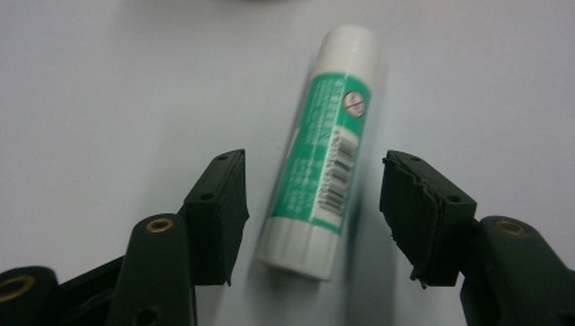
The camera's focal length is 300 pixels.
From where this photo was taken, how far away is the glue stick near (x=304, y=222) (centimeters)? About 9.1 centimeters from the camera.
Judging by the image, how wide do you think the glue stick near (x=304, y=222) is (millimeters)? Probably around 23 millimeters.
